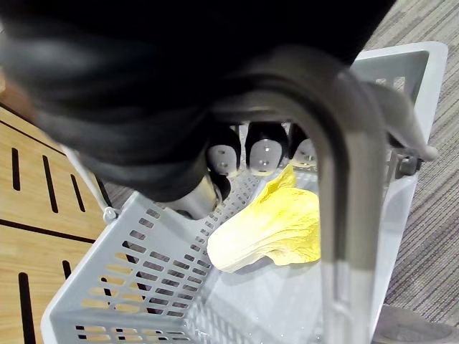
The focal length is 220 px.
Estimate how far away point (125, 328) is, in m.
0.24
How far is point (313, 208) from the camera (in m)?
0.28
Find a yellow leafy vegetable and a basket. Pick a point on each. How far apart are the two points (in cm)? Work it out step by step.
Yellow leafy vegetable: pixel (276, 227), depth ≈ 29.0 cm
Basket: pixel (145, 286), depth ≈ 27.1 cm
Gap across the image ≈ 18.2 cm
Depth gap = 29.0 - 27.1 = 1.9 cm
Straight-line distance = sqrt(gap across the image^2 + depth gap^2) = sqrt(18.2^2 + 1.9^2) = 18.3 cm
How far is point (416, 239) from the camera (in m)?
0.51
